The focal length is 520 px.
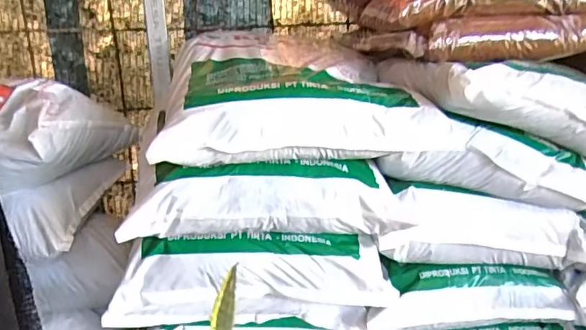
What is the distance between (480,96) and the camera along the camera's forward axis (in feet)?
2.030

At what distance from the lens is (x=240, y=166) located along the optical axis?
0.626m

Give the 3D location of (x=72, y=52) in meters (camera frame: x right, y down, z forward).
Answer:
(-0.401, -0.203, 0.943)

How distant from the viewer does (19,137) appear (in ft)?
2.314

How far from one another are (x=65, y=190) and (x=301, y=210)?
1.304ft

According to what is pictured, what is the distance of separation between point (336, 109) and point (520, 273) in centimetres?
37.7

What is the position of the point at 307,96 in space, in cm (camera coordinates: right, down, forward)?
(1.7, -8.0, 60.8)

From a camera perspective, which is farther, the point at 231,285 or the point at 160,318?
the point at 160,318

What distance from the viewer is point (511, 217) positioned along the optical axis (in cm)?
71.5

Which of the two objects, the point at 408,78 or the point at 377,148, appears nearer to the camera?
the point at 377,148

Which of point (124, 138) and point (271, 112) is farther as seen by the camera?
point (124, 138)

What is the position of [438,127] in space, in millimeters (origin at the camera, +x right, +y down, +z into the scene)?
(175, -45, 624)

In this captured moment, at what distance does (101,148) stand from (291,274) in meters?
0.395

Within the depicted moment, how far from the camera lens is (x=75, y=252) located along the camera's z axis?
2.593 feet

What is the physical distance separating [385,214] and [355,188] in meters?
0.051

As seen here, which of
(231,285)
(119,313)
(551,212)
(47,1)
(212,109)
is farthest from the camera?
(47,1)

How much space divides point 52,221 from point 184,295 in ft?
0.735

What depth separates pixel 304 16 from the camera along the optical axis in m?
1.011

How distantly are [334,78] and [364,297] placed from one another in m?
0.289

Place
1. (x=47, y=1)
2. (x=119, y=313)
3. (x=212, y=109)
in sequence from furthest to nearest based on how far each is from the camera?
(x=47, y=1)
(x=119, y=313)
(x=212, y=109)

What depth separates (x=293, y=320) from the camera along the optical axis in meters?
0.708

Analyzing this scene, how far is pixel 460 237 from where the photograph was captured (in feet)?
2.305

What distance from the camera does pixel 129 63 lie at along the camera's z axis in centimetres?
96.3
